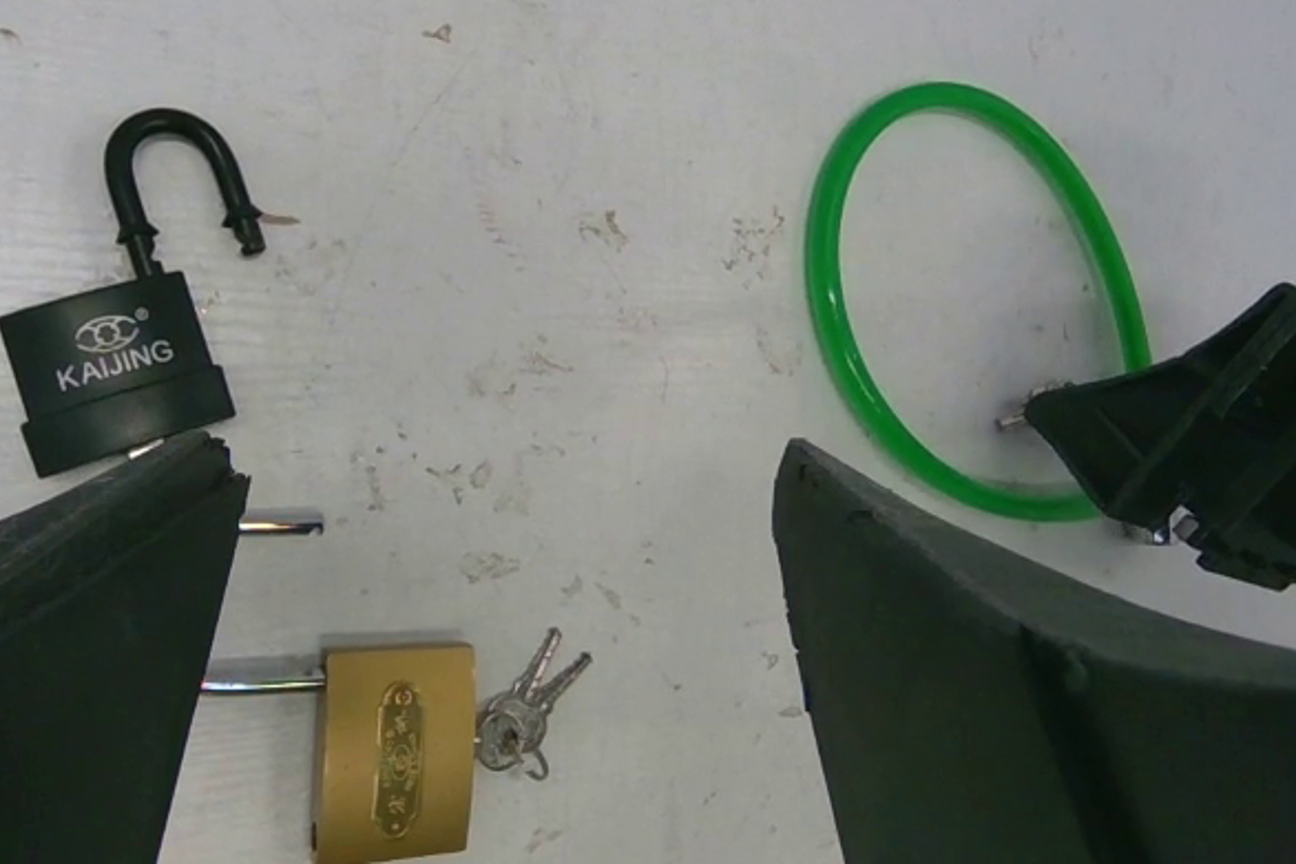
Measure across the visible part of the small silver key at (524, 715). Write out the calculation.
Real span ≈ 5.1 cm
Opposite edges: (503, 770), (557, 630)
Span in the image = √((557 − 503)² + (770 − 630)²) = 150 px
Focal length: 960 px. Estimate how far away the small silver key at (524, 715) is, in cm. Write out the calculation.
Distance from the camera = focal length × real span ÷ span in the image = 960 × 5.1 ÷ 150 = 32.6 cm
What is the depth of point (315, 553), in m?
0.317
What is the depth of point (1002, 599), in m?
0.083
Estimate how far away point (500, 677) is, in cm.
34.0
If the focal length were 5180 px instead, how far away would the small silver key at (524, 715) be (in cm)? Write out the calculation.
Distance from the camera = focal length × real span ÷ span in the image = 5180 × 5.1 ÷ 150 = 176.1 cm
